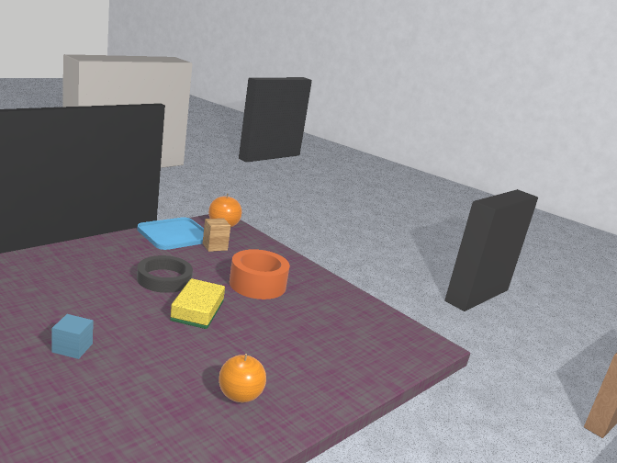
Measured point to point, the block @ x=72, y=336 and the spot at x=132, y=417 are 16.0 cm apart.
The distance from the camera to the spot at x=132, y=417 is 78.0 cm.
The z-distance from the camera to the block @ x=72, y=336 is 85.6 cm.
Along the camera's viewing axis, the spot at x=195, y=322 is 99.4 cm out.
Relative to the camera, the spot at x=286, y=240 sits at a depth of 294.3 cm.
The spot at x=53, y=303 is at a depth of 98.7 cm.
The range from the camera to the spot at x=256, y=243 is 133.0 cm.
From the lens, the spot at x=80, y=144 is about 146.6 cm away.
